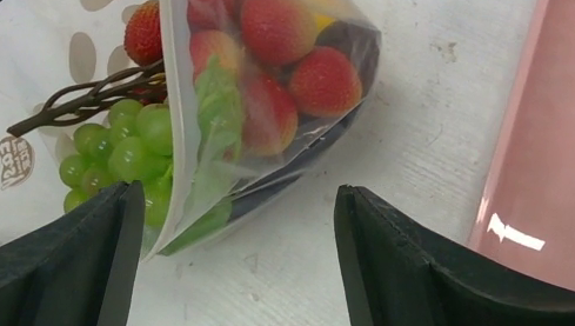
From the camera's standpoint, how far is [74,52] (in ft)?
0.858

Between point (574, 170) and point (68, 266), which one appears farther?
point (574, 170)

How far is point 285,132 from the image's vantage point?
0.247 metres

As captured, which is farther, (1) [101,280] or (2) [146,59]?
(2) [146,59]

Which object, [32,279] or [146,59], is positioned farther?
[146,59]

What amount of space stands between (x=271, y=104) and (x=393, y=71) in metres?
0.165

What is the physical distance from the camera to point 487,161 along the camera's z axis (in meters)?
0.349

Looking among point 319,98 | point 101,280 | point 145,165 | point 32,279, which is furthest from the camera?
point 319,98

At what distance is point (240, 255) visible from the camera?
38.2 centimetres

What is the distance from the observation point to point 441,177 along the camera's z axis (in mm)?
355

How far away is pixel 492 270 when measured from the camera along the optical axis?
8.8cm

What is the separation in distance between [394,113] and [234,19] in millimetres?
178

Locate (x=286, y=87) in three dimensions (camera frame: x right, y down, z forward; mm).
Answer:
(-1, -38, 253)

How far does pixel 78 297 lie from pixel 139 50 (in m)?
0.197

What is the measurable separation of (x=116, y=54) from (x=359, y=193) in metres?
0.195

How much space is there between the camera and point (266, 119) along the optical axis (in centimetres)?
23.5

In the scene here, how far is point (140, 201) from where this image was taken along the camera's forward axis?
0.144 m

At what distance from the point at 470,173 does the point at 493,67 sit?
0.248 feet

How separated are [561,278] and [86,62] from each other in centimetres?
30.7

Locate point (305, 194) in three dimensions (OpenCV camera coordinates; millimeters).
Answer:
(12, 23, 377)

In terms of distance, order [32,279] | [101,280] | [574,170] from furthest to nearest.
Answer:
[574,170]
[101,280]
[32,279]

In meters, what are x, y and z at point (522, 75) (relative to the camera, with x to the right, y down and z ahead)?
(0.123, -0.046, 0.274)

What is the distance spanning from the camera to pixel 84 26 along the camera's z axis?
0.854ft
